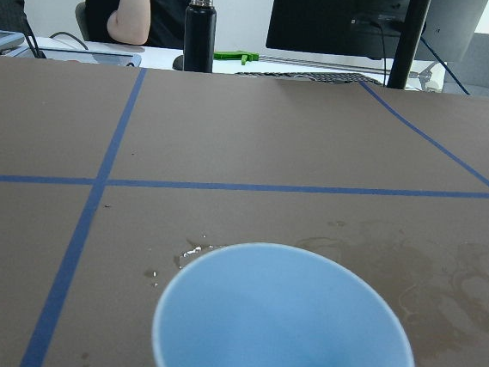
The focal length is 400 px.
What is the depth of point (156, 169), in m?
0.374
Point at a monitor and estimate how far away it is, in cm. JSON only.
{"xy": [327, 11], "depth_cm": 79.8}
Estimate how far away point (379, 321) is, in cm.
16.3
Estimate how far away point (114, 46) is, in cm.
122.7
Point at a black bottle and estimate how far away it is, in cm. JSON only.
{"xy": [198, 42], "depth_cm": 90.0}
